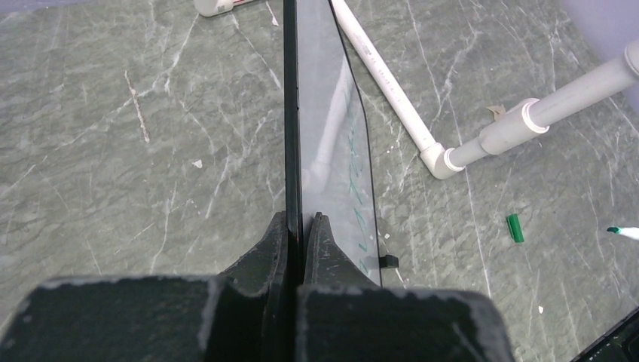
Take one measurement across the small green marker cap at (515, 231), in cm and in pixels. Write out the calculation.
Actual size: about 4.0 cm
Endpoints: (511, 215), (518, 242)
Apparent size = sqrt((518 - 511)^2 + (242 - 215)^2) = 28 px
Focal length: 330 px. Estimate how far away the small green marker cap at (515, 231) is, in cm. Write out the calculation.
Distance from the camera = focal length * actual size / apparent size = 330 * 4.0 / 28 = 47.1 cm
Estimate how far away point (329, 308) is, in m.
0.034
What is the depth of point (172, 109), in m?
0.416
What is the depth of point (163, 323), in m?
0.033
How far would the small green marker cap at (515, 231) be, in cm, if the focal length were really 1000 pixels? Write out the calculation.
Distance from the camera = focal length * actual size / apparent size = 1000 * 4.0 / 28 = 142.9 cm
